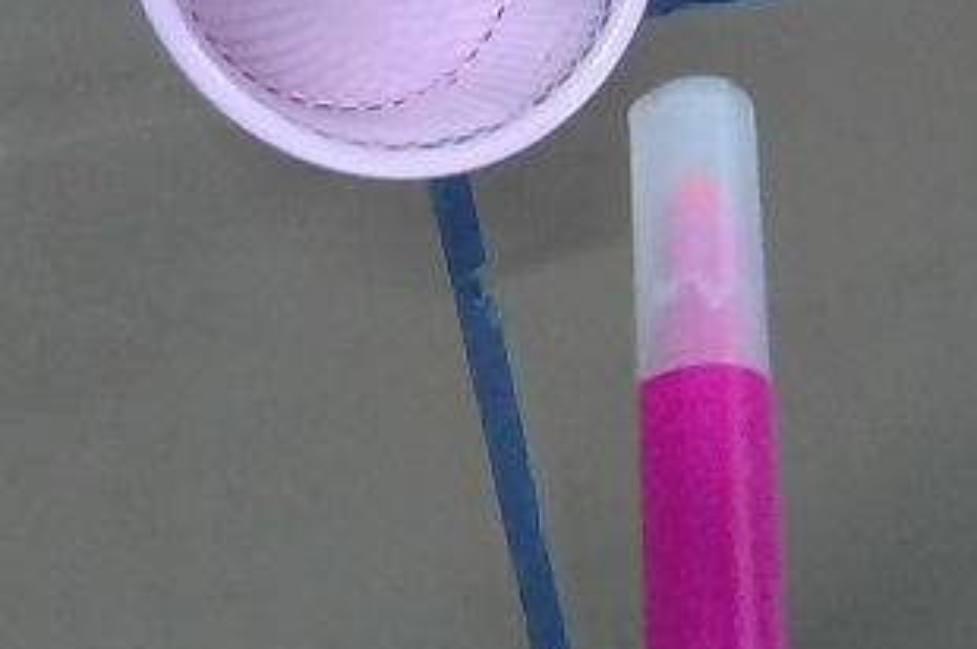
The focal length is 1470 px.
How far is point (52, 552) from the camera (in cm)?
34.4
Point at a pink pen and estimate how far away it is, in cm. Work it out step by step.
Location: (701, 269)
Edge pixels: (643, 566), (778, 562)
Span in the image = sqrt((778 - 643)**2 + (566 - 562)**2) = 135 px
Real span ~ 1.5 cm
Distance = focal length * real span / span in the image = 1470 * 1.5 / 135 = 16.3 cm
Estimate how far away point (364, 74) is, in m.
0.34
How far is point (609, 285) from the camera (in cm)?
37.0
